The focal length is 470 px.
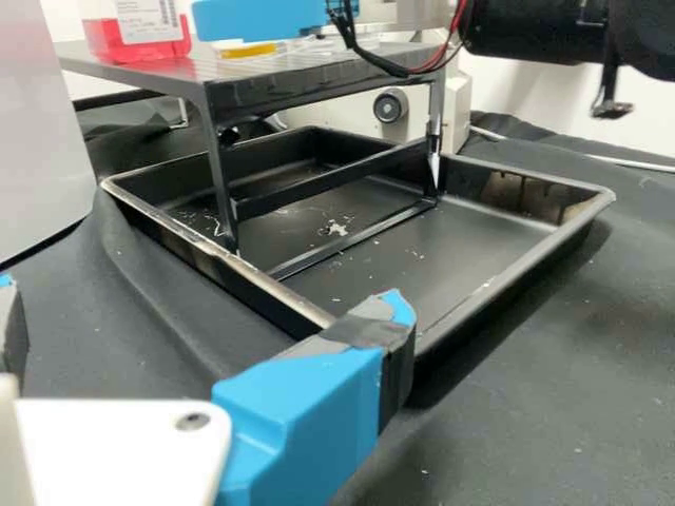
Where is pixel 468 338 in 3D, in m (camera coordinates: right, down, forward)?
(0.083, 0.052, 0.295)

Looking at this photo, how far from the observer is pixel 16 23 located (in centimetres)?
39.2

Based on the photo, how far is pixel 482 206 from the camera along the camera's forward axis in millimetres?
476

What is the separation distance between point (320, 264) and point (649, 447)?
0.813 ft

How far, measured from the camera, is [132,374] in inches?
11.34

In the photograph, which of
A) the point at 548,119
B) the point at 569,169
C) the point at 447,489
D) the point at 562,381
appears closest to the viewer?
the point at 447,489

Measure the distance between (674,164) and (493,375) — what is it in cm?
47.4

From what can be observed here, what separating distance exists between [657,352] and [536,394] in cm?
8.9

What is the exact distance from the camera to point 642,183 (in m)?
0.51

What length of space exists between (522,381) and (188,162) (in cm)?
41.1

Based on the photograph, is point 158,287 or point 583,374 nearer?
point 583,374

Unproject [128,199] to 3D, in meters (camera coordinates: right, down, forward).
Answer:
(-0.190, -0.051, 0.437)

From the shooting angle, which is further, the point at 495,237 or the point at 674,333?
the point at 495,237

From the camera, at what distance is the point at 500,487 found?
0.705 ft

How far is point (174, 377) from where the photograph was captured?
282 millimetres

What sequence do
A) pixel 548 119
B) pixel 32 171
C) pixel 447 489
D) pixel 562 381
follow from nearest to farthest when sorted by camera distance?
pixel 447 489 < pixel 562 381 < pixel 32 171 < pixel 548 119

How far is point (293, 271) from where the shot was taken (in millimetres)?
382

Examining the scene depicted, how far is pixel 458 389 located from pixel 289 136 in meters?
0.43

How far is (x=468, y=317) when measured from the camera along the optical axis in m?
0.25

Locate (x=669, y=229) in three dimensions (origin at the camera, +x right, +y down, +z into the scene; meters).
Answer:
(0.294, -0.023, 0.421)

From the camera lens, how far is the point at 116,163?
2.087 ft

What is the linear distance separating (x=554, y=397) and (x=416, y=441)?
0.272ft

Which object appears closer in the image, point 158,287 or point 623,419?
point 623,419
